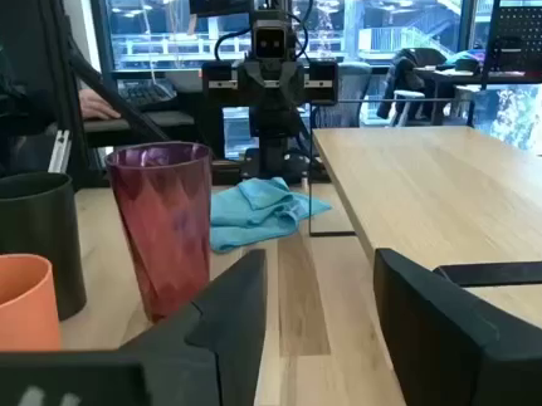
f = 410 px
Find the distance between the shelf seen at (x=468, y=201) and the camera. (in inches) 10.9
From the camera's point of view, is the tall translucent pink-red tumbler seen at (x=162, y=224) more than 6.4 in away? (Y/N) Y
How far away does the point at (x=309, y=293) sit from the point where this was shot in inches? 17.2
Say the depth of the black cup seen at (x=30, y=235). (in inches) 14.0
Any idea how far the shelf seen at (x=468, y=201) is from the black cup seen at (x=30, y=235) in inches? 13.8
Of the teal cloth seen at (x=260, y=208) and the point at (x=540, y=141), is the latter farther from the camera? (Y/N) Y
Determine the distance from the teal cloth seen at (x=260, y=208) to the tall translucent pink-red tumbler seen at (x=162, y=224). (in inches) 11.5
